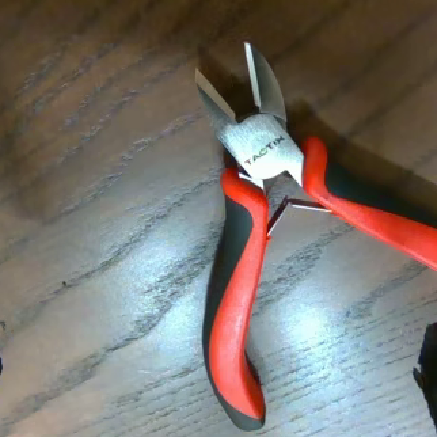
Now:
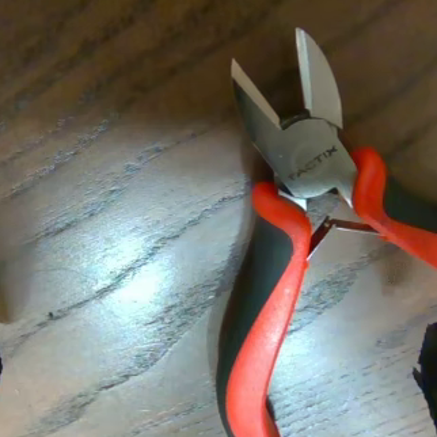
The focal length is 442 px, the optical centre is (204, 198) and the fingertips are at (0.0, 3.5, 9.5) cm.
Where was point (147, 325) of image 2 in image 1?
[143, 293]
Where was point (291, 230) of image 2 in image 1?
[250, 206]
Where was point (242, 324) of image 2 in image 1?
[217, 292]
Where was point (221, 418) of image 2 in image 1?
[210, 382]
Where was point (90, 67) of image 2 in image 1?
[87, 79]
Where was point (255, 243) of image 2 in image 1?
[227, 220]
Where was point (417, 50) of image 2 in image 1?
[356, 53]
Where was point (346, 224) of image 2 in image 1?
[300, 202]
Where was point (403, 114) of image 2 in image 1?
[348, 109]
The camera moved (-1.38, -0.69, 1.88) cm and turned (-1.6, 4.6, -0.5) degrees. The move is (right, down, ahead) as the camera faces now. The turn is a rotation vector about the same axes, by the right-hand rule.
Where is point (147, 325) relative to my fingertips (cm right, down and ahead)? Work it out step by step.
Same point in image 1: (143, 293)
Lens distortion: small
With the camera's turn undone = (143, 293) rotated by (1.6, -4.6, 0.5) degrees = (106, 281)
Shift in y = 281 − 325 = -44 px
Pixels from centre = 281 − 198 = 83 px
Depth = (focal length × move down − pixels from centre × move ahead) / shift = (442 × (-0.69) − 83 × 1.88) / (-44) = (-304.98 − 156.04) / (-44) = -461.02 / (-44) = 10.5 cm
Right of the camera = (x − centre x) × depth / focal length = (147 − 204) × 10.5 / 442 = -1.4 cm
Down from the camera = (y − centre y) × depth / focal length = (325 − 198) × 10.5 / 442 = 3.0 cm
Offset = (right, down, depth) − fingertips = (-1.4, 3.0, 10.5) − (0.0, 3.5, 9.5) = (-1.4, -0.5, 1.0) cm
Is that point where the fingertips would close? maybe
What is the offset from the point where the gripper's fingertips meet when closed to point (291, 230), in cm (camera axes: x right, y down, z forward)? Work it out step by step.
Same point in image 1: (250, 206)
Lens distortion: small
With the camera's turn undone = (250, 206) rotated by (1.6, -4.6, 0.5) degrees = (214, 194)
Shift in x = 214 − 291 = -77 px
Pixels from centre = 214 − 204 = 10 px
Depth = (focal length × move right − pixels from centre × move ahead) / shift = (442 × (-1.38) − 10 × 1.88) / (-77) = (-609.96 − 18.8) / (-77) = -628.76 / (-77) = 8.2 cm
Right of the camera = (x − centre x) × depth / focal length = (291 − 204) × 8.2 / 442 = 1.6 cm
Down from the camera = (y − centre y) × depth / focal length = (230 − 198) × 8.2 / 442 = 0.6 cm
Offset = (right, down, depth) − fingertips = (1.6, 0.6, 8.2) − (0.0, 3.5, 9.5) = (1.6, -2.9, -1.3) cm
Is that point where the fingertips would close? no
